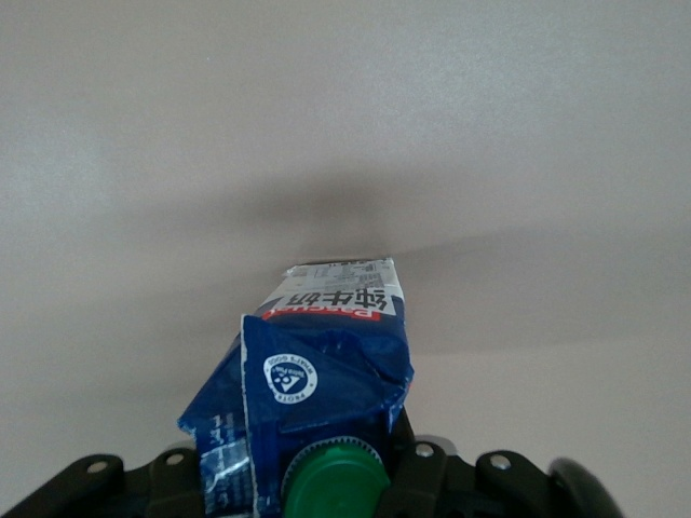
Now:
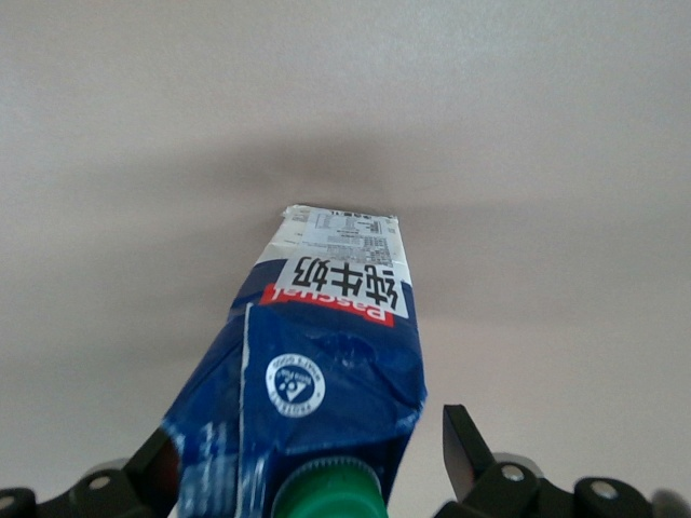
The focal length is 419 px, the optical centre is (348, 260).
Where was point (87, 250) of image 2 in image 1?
[148, 313]
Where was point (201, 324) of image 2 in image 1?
hidden
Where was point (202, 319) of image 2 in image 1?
hidden
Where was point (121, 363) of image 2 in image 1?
[174, 417]
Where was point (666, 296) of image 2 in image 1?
out of view
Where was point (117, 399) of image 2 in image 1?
hidden
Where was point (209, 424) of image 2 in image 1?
moved
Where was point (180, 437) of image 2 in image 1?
on the gripper
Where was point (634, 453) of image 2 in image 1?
out of view
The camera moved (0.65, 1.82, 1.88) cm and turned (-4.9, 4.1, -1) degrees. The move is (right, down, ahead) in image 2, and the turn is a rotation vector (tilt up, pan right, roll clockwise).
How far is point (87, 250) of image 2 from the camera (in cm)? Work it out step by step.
Same point in image 1: (148, 313)
Lens distortion: small
Without the rotation = (148, 313) rotated by (4.9, -4.1, 1) degrees = (111, 274)
Disparity in x = 111 − 87 = 24 px
Pixels from centre = 111 − 348 = -237 px
Depth = (focal length × move right − pixels from centre × move ahead) / disparity = (419 × 0.65 − (-237) × 1.88) / 24 = (272.35 − (-445.56)) / 24 = 717.91 / 24 = 29.9 cm
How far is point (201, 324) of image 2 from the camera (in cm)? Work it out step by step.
Same point in image 1: hidden, so can't triangulate
Estimated depth ≈ 31.5 cm
